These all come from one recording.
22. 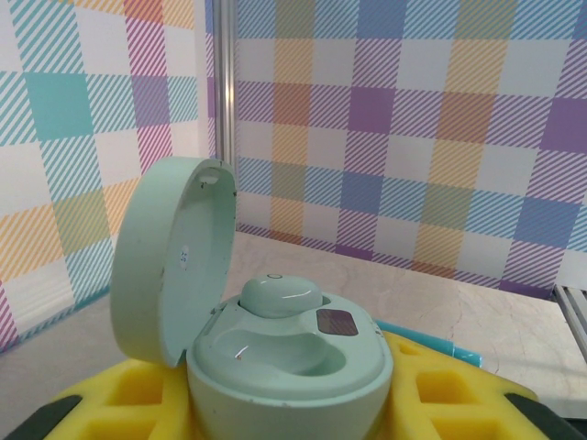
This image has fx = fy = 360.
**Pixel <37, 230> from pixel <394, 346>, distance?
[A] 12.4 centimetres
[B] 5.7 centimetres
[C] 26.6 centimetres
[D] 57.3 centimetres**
D

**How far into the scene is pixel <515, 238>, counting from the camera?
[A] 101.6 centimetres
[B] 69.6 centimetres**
B

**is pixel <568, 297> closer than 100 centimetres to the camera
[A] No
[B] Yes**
B

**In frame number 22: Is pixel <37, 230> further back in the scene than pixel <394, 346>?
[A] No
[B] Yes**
B

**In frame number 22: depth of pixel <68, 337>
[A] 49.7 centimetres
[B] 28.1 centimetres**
A

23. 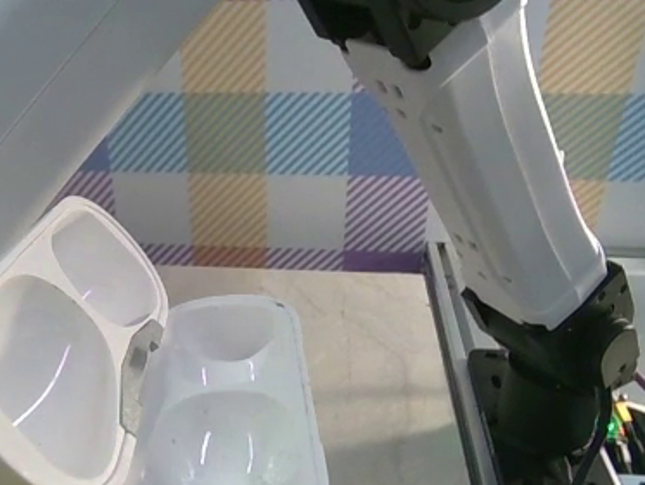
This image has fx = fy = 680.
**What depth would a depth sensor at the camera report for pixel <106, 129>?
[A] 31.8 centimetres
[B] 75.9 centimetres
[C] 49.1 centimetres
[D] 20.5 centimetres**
D

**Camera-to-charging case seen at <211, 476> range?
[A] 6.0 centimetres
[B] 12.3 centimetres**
A

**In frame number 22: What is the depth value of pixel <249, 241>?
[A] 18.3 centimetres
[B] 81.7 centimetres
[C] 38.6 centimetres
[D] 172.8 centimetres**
B

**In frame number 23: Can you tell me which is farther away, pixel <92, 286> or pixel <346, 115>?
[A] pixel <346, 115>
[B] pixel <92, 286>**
A

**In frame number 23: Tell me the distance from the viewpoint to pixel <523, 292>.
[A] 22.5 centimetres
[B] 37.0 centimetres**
B

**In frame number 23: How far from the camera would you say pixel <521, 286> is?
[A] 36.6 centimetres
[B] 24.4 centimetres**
A

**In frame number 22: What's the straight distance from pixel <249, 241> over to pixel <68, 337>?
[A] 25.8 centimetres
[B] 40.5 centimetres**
B

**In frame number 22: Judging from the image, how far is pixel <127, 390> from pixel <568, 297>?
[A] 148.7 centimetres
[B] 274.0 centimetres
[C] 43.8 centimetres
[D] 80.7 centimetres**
D

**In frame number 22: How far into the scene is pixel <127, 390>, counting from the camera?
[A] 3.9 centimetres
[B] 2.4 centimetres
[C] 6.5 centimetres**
C

